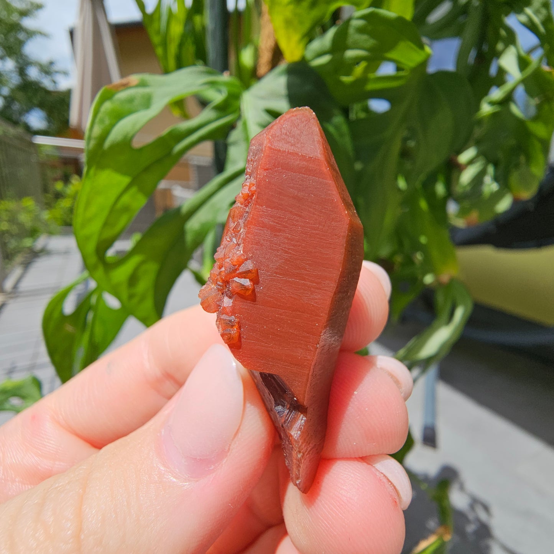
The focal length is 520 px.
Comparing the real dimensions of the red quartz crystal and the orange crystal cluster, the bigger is the red quartz crystal.
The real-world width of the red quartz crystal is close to 2.0 centimetres.
